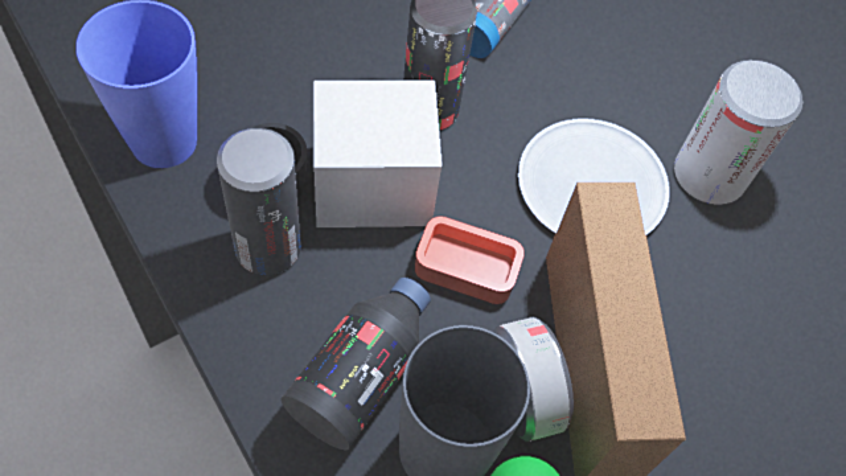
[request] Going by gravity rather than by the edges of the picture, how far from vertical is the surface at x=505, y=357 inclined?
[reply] 1 degree
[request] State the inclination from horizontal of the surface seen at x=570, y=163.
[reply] 0 degrees
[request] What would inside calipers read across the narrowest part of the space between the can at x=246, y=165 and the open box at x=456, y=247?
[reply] 9 cm
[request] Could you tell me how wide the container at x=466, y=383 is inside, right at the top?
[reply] 8 cm
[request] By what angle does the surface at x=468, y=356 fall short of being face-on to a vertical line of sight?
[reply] 88 degrees
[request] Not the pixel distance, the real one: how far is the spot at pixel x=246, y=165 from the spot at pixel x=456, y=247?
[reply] 21 cm
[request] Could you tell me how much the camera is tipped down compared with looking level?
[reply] 60 degrees
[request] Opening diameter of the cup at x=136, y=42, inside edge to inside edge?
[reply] 8 cm
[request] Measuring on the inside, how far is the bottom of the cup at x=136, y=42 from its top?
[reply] 12 cm
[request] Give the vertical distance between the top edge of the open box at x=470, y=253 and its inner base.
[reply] 2 cm
